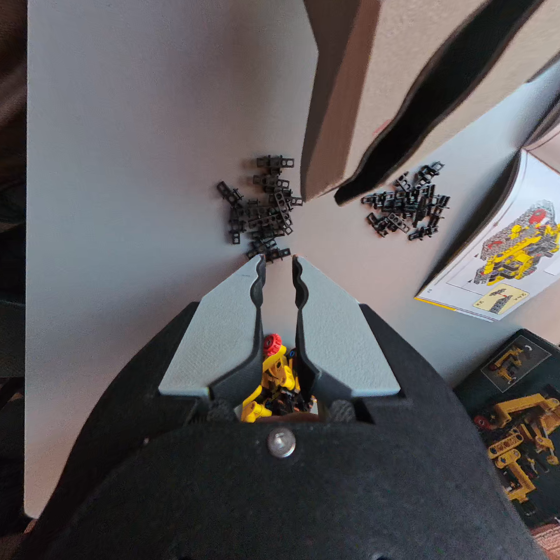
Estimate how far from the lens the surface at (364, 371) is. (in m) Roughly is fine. 0.07 meters
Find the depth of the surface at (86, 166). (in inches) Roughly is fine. 5 inches
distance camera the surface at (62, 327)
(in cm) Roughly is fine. 16 centimeters
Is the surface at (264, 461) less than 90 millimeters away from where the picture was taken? yes
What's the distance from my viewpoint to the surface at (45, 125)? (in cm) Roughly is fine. 11 centimeters
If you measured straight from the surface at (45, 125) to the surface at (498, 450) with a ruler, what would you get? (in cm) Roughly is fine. 38 centimeters
